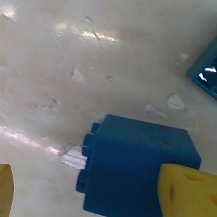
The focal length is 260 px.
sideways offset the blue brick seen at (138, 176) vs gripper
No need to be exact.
0.02 m to the right
